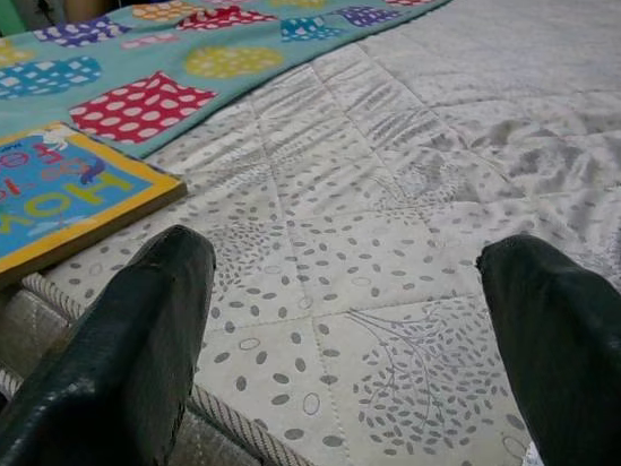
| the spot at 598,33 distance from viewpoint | 76.9 centimetres |
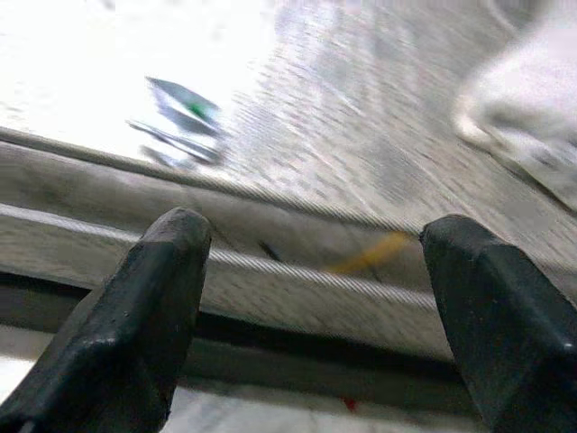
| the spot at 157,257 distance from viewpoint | 7.0 centimetres |
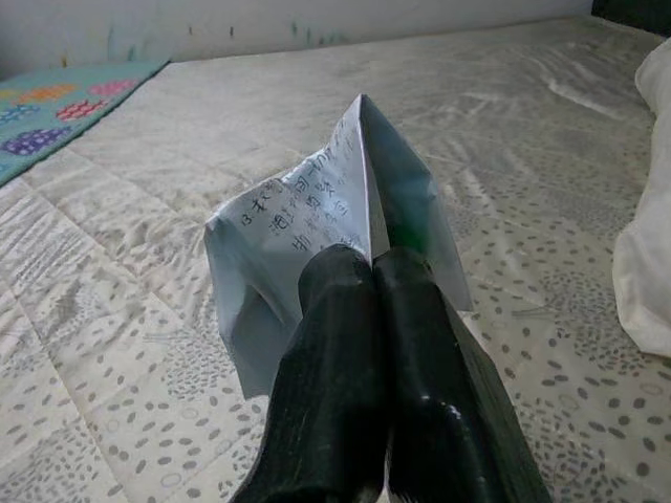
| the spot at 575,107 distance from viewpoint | 70.0 centimetres |
